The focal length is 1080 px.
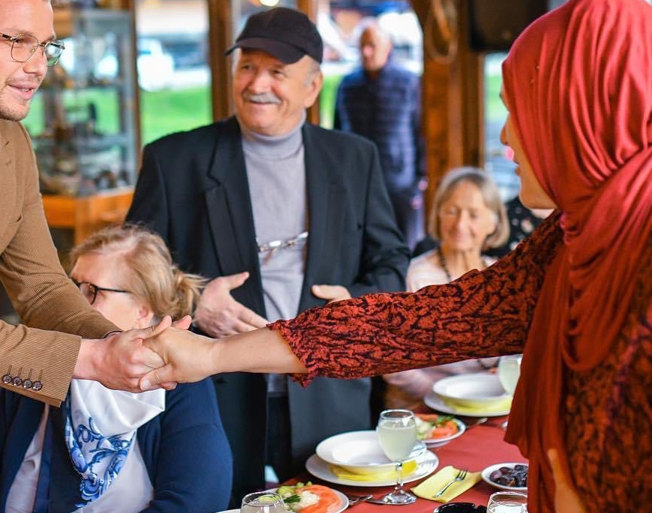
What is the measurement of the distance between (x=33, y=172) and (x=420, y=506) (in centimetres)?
108

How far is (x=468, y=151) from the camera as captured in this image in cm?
644

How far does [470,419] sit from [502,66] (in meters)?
1.51

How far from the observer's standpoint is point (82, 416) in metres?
2.20

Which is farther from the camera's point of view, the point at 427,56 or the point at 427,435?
the point at 427,56

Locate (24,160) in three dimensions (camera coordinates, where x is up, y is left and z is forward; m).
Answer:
(0.20, 0.64, 2.27)

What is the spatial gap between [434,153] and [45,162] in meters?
2.57

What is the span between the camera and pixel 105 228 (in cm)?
256

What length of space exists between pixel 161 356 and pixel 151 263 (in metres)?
0.57

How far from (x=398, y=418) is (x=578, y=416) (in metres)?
0.81

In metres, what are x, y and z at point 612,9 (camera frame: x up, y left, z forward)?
(0.30, -0.35, 1.33)

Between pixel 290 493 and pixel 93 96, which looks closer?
pixel 290 493

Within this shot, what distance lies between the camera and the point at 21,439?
226 centimetres

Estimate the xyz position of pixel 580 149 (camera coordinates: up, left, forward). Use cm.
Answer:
(13, -31, 135)

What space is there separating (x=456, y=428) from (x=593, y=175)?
4.54 ft

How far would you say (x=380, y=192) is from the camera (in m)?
3.26

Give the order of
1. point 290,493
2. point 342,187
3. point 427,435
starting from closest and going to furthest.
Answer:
point 290,493 < point 427,435 < point 342,187

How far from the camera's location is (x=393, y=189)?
6639mm

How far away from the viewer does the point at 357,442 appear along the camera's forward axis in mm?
2464

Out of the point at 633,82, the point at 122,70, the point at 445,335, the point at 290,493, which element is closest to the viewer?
the point at 633,82

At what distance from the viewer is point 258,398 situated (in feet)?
9.63

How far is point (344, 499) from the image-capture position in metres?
2.13
